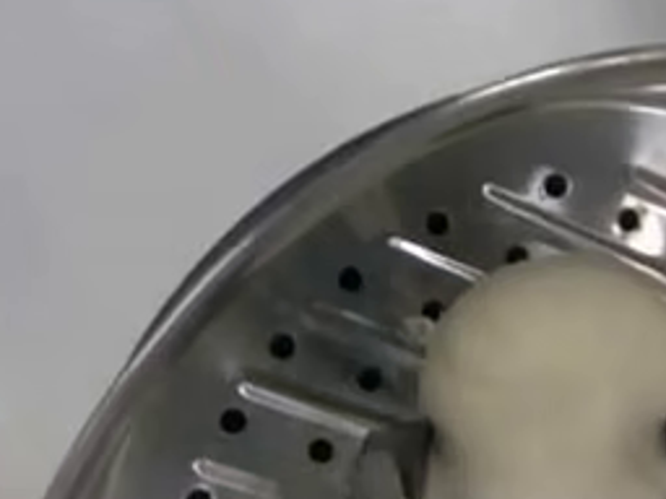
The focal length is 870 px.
In the actual world, the round cream-white dough bun at <558, 378> is how far from the point at <131, 14>?
24.3 centimeters

what is distance of the point at <326, 302> to the camera
23.7 centimeters

How far would I have to move to get from the point at <578, 19> to the point at <472, 11> in a straight line?
5.1 centimeters

Which lies at the greater depth: the point at <188, 180> or the round cream-white dough bun at <558, 378>?
the point at <188, 180>

